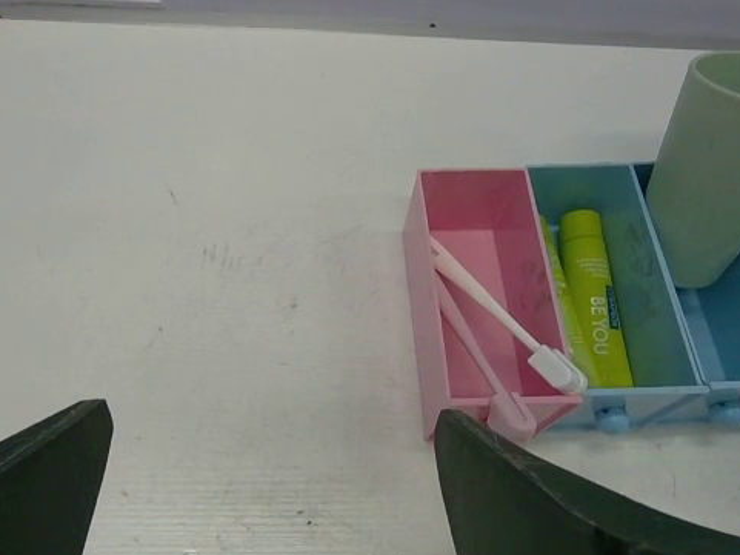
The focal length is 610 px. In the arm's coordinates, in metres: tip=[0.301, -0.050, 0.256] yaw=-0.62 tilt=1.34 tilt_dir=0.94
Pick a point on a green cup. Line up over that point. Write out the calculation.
Green cup: pixel (725, 149)
Going straight down, the gripper lands at: (265, 551)
Error right in the image ~ 0.247 m
Error up in the image ~ 0.198 m
Image right, in the arm's axes = (cos(yaw), sin(yaw)) = (cos(-0.62), sin(-0.62)) = (0.814, -0.581)
Image up, in the arm's axes = (-sin(yaw), cos(yaw)) = (0.581, 0.814)
Move = error right * image right + error up * image up = 0.247 * (0.814, -0.581) + 0.198 * (0.581, 0.814) = (0.316, 0.018) m
Goal = tip + move = (0.301, -0.050) + (0.316, 0.018) = (0.617, -0.032) m
Length of the move = sqrt(0.316**2 + 0.018**2) = 0.317 m
Lined up to begin with (within 0.02 m)? 0.317 >= 0.02, so no
